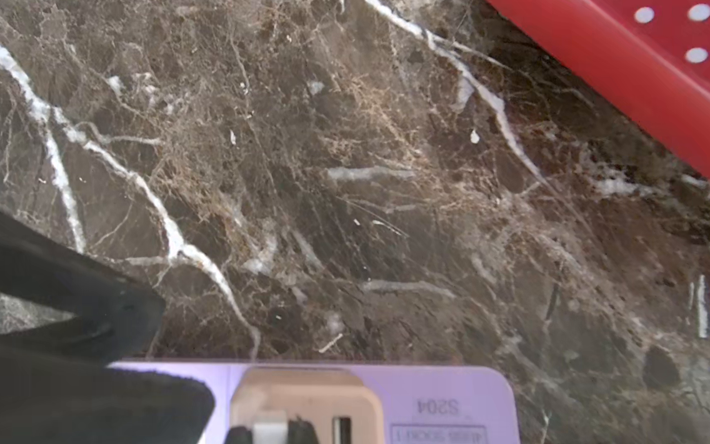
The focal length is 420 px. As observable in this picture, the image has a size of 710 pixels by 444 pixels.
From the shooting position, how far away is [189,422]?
3.21 inches

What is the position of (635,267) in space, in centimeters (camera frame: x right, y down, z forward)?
(12.4, 1.9, 22.4)

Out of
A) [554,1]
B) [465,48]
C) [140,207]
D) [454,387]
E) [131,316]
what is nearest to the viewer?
[131,316]

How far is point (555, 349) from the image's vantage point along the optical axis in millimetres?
208

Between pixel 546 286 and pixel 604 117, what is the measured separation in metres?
0.090

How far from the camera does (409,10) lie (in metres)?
0.238

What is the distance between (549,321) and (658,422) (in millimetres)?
54

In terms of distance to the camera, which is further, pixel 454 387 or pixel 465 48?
pixel 465 48

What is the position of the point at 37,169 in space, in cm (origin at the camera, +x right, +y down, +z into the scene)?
(-15.8, -2.5, 18.1)

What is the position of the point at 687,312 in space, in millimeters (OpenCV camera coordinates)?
(143, 37, 223)

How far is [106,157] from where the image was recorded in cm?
18.9

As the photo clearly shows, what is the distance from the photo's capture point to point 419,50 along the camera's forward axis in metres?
0.233

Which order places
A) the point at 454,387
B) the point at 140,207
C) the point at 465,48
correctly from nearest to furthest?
the point at 454,387
the point at 140,207
the point at 465,48

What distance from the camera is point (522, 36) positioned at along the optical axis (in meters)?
0.246

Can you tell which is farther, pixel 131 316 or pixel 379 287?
pixel 379 287

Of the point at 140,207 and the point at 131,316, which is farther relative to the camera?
the point at 140,207

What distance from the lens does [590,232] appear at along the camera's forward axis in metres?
0.225

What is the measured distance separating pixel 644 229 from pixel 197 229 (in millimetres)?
211

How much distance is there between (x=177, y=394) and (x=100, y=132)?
16.7cm

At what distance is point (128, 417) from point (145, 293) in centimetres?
3.9

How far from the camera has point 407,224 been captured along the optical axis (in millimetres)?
209

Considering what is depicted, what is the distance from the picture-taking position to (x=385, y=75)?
226 mm

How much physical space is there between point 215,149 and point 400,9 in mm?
125
